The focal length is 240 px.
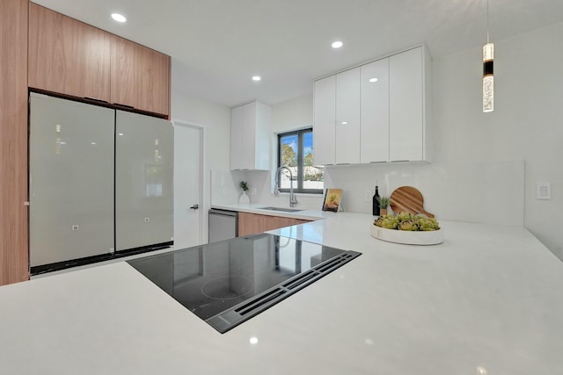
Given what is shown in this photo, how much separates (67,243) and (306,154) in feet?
8.57

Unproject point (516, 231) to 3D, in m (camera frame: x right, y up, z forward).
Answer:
(1.62, -0.30, 1.67)

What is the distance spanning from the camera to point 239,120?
142 inches

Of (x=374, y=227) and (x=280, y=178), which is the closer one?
(x=374, y=227)

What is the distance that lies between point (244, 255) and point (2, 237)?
1601mm

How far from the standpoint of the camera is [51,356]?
1.35ft

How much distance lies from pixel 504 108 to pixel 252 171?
2.98 meters

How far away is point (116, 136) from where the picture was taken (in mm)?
1896

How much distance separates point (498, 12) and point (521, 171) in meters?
1.15

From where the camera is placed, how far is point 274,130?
11.8 feet

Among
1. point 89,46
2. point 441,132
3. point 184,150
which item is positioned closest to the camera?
point 89,46

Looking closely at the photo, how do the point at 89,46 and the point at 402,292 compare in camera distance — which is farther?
the point at 89,46

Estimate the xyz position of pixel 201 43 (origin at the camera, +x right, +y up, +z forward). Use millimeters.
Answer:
(-683, 1224, 2051)

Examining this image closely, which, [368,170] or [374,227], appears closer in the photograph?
[374,227]

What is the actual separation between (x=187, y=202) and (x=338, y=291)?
2983 millimetres

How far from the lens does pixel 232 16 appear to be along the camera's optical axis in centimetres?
172

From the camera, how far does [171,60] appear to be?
2295 mm

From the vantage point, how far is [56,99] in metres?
1.64

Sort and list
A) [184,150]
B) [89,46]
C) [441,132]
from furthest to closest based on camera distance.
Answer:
[184,150] > [441,132] > [89,46]

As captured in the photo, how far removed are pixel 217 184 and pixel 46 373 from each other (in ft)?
10.7

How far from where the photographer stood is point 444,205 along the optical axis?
2.16m

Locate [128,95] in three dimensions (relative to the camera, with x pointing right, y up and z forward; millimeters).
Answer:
(-1256, 760, 1989)

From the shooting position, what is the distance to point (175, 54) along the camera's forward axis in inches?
88.0
